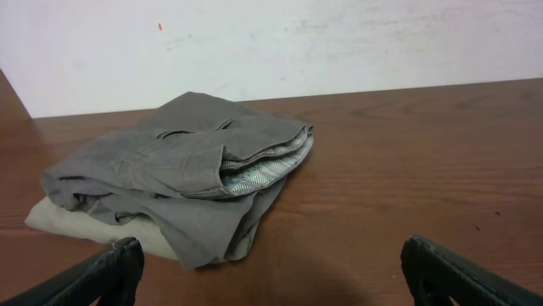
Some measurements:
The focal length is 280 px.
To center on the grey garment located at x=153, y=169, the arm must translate left.
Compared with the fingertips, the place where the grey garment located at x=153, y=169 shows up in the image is higher.
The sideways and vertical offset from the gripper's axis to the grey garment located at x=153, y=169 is 0.11 m to the left and 0.05 m down.
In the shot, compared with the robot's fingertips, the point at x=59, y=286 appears lower.
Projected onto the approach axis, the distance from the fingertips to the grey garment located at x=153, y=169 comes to 0.15 m.
